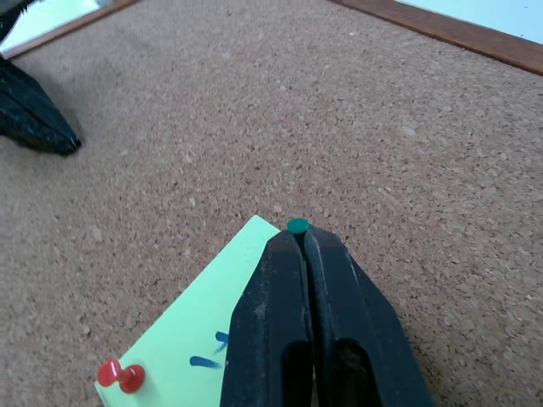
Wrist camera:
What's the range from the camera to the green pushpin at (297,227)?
9.7 cm
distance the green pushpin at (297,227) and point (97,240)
8.7 cm
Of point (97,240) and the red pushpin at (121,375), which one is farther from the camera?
Point (97,240)
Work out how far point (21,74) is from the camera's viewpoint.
17.8 cm
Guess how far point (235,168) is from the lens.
14.5 cm
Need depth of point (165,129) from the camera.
16.9 cm
